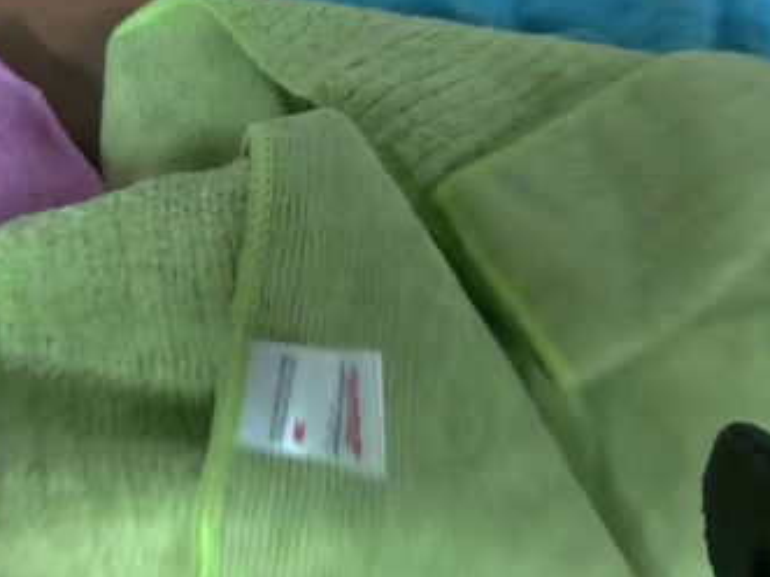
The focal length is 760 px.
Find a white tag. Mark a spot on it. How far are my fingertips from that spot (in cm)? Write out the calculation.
Where the fingertips would meet: at (335, 476), depth ≈ 9.5 cm
White tag: at (315, 387), depth ≈ 15.0 cm
Forward = object depth - fingertip depth = 15.0 - 9.5 = 5.5 cm
Right of the fingertips ≈ -0.4 cm
Down from the fingertips ≈ 0.2 cm
Total distance = √(forward² + right² + down²) = √(5.5² + (-0.4)² + 0.2²) = 5.5 cm
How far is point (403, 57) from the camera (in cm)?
21.7
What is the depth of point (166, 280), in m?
0.161
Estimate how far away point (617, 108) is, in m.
0.193
